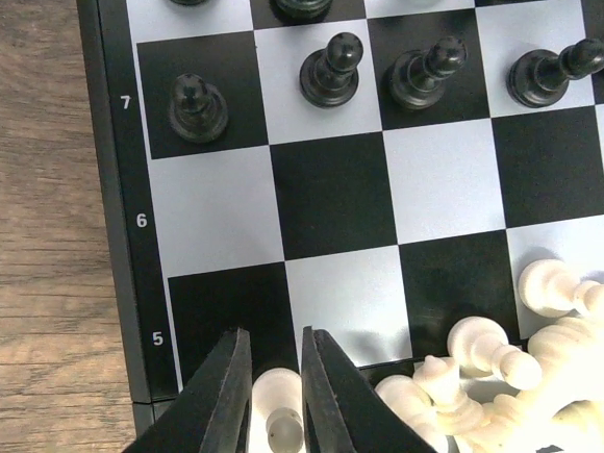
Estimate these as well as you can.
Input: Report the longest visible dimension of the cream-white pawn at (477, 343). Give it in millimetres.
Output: 22 millimetres
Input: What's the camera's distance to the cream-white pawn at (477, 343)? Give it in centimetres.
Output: 10.5 centimetres
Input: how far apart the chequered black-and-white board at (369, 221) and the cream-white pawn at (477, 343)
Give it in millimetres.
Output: 42 millimetres
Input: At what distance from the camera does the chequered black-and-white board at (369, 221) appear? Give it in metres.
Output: 0.112 metres
